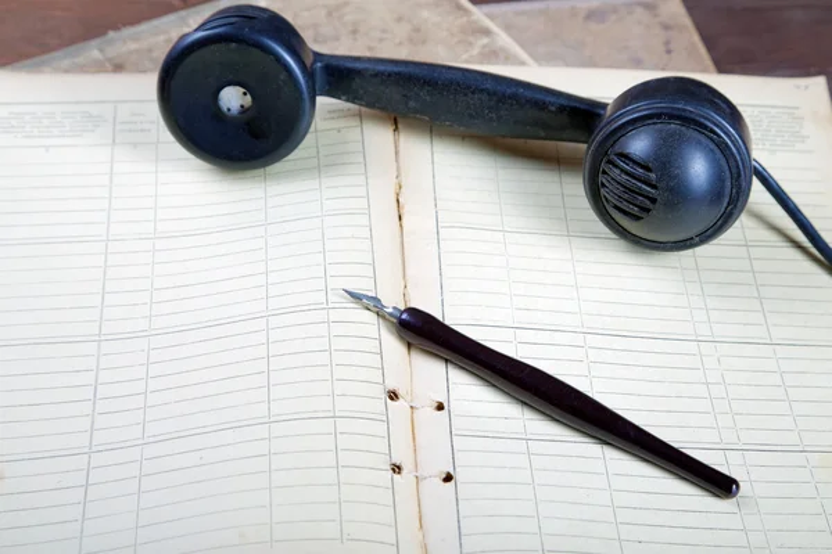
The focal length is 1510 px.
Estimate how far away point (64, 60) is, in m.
0.663
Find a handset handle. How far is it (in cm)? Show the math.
Pixel: (458, 99)
Endpoints: (314, 71), (599, 121)
Apparent size = √((599 - 314)² + (121 - 71)²) = 289 px
True size ≈ 11.7 cm
Depth = focal length · true size / apparent size = 1510 · 11.7 / 289 = 61.1 cm
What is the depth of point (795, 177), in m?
0.638
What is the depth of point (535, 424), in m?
0.556
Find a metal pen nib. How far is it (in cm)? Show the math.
Pixel: (376, 305)
Endpoints: (343, 290), (398, 317)
Apparent size = √((398 - 343)² + (317 - 290)²) = 61 px
True size ≈ 2.3 cm
Depth = focal length · true size / apparent size = 1510 · 2.3 / 61 = 56.9 cm
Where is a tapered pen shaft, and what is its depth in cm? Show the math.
Pixel: (548, 395)
Endpoints: (345, 290), (737, 492)
Apparent size = √((737 - 345)² + (492 - 290)²) = 441 px
True size ≈ 16.1 cm
Depth = focal length · true size / apparent size = 1510 · 16.1 / 441 = 55.1 cm
